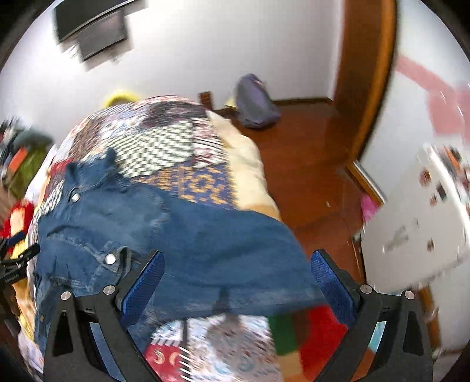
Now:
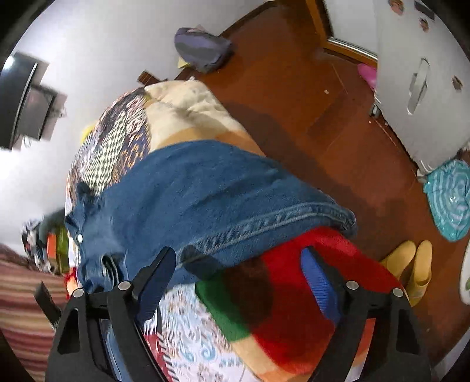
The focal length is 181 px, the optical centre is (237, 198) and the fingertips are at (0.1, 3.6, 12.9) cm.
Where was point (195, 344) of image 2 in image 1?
[234, 360]
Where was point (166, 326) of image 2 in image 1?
[198, 344]
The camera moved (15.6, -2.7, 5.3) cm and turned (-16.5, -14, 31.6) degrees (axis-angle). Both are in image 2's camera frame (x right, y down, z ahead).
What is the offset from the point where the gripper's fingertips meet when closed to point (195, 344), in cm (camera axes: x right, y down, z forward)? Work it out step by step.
Match in image 1: (234, 360)
Lens distortion: too large to triangulate
Estimated depth ≈ 11.6 cm
Right of the camera ≈ -3.7 cm
Down from the camera ≈ 12.7 cm
Offset = (right, down, depth) − fingertips = (-3.7, 12.7, 11.6) − (0.1, 3.6, 12.9) = (-3.8, 9.1, -1.3) cm
Is that point where the fingertips would close? no
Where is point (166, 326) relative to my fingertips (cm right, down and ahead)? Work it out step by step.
Match in image 1: (198, 344)
Lens distortion: too large to triangulate
Estimated depth ≈ 14.5 cm
Right of the camera ≈ -7.5 cm
Down from the camera ≈ 13.6 cm
Offset = (right, down, depth) − fingertips = (-7.5, 13.6, 14.5) − (0.1, 3.6, 12.9) = (-7.6, 10.0, 1.6) cm
Is that point where the fingertips would close? no
